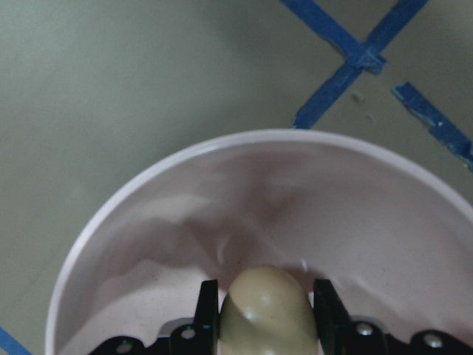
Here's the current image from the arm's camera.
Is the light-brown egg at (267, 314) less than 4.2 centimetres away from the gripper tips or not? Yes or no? Yes
